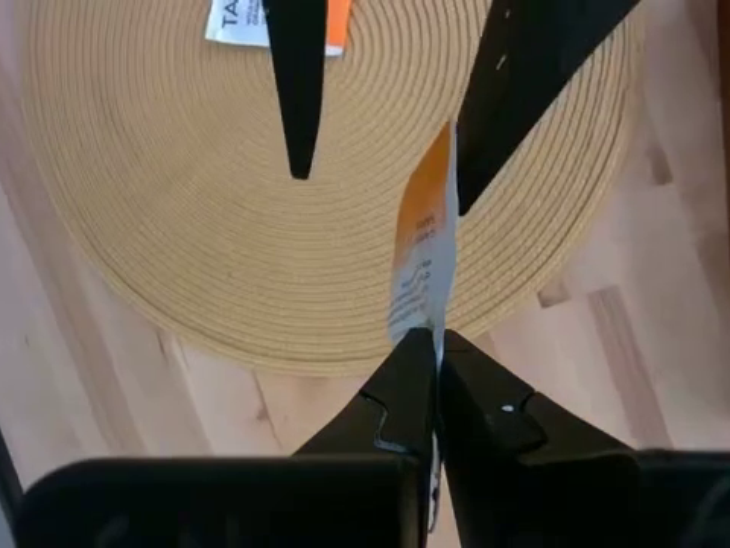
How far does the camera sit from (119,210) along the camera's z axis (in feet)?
1.027

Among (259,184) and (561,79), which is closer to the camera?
(561,79)

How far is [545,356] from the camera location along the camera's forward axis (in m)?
0.273

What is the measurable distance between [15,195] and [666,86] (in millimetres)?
393

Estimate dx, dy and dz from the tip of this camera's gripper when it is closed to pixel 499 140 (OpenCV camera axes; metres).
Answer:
(0.012, -0.046, -0.005)

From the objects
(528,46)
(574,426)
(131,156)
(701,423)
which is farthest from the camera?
(131,156)

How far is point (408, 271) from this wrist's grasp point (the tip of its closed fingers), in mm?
24

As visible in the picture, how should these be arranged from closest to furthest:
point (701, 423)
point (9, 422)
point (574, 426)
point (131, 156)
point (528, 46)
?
point (574, 426) → point (528, 46) → point (701, 423) → point (131, 156) → point (9, 422)

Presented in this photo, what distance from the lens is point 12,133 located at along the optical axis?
0.324 metres

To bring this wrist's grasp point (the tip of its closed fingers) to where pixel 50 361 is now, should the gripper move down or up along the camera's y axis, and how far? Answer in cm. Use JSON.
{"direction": "down", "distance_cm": 3.9}

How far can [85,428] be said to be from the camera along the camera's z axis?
1.090ft

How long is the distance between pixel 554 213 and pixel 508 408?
21.9 centimetres

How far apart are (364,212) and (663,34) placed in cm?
18.5

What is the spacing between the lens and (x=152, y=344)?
317 mm

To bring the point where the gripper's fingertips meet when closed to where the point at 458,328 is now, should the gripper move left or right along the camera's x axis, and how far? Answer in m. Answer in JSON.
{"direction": "right", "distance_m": 0.036}

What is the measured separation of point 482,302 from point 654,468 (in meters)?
0.246

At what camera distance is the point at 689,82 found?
0.248 metres

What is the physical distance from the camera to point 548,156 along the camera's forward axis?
26.3cm

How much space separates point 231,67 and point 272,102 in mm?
32

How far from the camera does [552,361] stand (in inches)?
10.72

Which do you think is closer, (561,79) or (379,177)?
(561,79)

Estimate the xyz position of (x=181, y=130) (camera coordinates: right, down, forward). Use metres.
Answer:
(-0.109, -0.086, 0.300)

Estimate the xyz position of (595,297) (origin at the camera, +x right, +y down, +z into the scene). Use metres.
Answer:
(0.127, 0.013, 0.265)

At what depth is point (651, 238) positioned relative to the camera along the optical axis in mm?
257

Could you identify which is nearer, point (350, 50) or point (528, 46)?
point (528, 46)

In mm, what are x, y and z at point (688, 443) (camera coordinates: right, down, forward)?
(179, 94, 262)

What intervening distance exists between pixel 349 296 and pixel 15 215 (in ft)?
0.735
